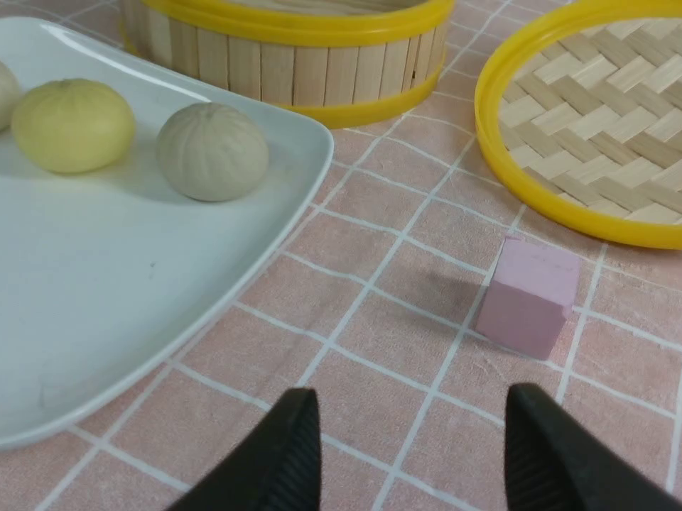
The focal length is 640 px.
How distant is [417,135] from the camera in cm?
40.4

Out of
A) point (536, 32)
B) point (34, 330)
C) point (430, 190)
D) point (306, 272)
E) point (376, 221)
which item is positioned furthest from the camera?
point (536, 32)

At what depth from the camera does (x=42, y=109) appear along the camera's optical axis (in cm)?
31.3

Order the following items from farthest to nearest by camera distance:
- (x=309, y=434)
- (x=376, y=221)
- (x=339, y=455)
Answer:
(x=376, y=221) → (x=339, y=455) → (x=309, y=434)

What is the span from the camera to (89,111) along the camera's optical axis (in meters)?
0.316

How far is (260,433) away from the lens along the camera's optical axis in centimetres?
9.7

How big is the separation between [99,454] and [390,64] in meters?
0.271

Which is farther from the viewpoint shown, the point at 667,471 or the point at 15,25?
the point at 15,25

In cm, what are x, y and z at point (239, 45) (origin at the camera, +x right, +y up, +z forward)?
(-5.6, 11.7, 36.6)

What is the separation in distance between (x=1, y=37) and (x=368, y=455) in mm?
330

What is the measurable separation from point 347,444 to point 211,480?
0.538 feet

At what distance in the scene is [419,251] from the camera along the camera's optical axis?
0.323 metres

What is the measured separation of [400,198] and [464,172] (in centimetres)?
5.1

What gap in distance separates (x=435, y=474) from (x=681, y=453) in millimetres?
102

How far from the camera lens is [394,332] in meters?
0.284

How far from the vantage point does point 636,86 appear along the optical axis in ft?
1.376

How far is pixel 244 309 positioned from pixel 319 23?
17.1cm

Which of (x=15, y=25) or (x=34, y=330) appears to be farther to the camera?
(x=15, y=25)

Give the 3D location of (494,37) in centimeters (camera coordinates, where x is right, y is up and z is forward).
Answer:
(12.6, 17.8, 52.4)

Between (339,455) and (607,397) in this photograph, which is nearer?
(339,455)

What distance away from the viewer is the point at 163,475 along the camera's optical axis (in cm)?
22.8

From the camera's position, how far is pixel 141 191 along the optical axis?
33.0cm

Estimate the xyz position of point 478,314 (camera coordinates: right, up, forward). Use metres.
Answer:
(0.064, -0.027, 0.297)
